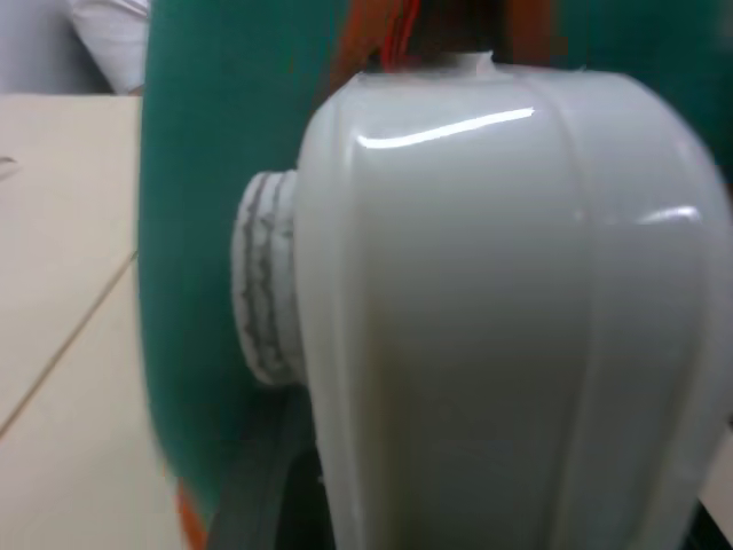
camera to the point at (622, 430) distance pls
approximately 5.3 cm
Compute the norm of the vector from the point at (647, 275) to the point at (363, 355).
approximately 3.3 cm
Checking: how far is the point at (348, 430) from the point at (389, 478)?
approximately 0.8 cm
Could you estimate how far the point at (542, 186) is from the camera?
approximately 5.1 cm
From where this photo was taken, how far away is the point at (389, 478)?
approximately 5.4 cm
